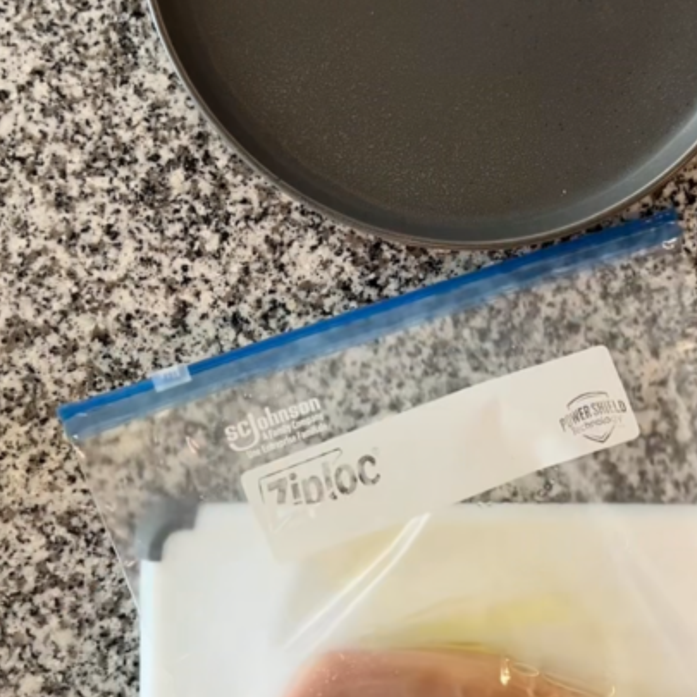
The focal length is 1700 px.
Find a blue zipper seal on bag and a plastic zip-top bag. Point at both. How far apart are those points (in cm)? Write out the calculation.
Blue zipper seal on bag: pixel (363, 326), depth ≈ 71.4 cm
Plastic zip-top bag: pixel (463, 577), depth ≈ 70.1 cm
Gap across the image ≈ 11.2 cm
Depth gap = 71.4 − 70.1 = 1.3 cm
Straight-line distance = √(gap across the image² + depth gap²) = √(11.2² + 1.3²) = 11.3 cm
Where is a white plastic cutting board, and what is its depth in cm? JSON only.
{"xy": [494, 563], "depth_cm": 70.2}
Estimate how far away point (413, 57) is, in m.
0.70
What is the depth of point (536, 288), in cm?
71.9
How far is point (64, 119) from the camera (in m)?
0.72
